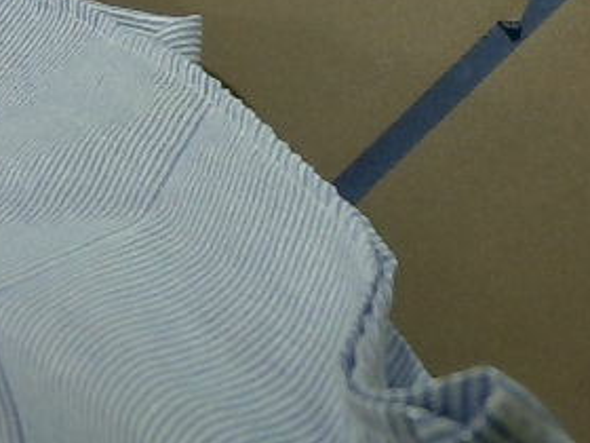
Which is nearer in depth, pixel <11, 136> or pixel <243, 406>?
pixel <243, 406>

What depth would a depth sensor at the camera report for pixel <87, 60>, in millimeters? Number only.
314

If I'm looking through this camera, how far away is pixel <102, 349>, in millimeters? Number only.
262

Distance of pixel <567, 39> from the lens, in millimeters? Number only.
253

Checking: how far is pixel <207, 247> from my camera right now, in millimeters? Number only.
263

